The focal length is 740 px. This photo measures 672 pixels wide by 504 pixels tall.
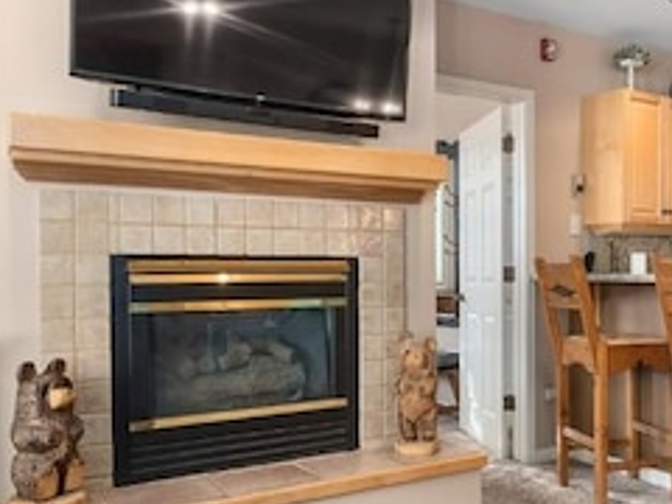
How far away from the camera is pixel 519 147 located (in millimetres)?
4064

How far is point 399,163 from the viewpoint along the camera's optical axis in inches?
105

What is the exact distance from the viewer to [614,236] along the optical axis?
4.43 m

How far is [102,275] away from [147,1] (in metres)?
0.87

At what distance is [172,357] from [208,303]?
8.5 inches

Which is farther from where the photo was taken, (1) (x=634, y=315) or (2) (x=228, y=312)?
(1) (x=634, y=315)

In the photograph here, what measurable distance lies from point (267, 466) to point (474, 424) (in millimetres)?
2244

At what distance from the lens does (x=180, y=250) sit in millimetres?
2636

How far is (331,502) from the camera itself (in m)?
2.45

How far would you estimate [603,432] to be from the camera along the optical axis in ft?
10.5

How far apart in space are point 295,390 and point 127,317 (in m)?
0.66

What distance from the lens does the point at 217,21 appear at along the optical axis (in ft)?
8.32

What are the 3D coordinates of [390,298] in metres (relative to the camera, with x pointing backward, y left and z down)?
(-2.94, -0.24, 0.19)

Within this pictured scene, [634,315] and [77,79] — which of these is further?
[634,315]

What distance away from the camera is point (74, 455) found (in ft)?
7.42

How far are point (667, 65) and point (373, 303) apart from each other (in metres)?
2.94

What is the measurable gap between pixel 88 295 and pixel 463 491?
1.46m

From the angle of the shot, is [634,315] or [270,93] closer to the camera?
[270,93]

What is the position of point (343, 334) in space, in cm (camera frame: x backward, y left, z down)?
(-285, -5, 32)

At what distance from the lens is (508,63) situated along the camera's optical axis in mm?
4035

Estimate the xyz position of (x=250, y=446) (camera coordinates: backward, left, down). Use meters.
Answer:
(-2.67, 0.27, 0.69)
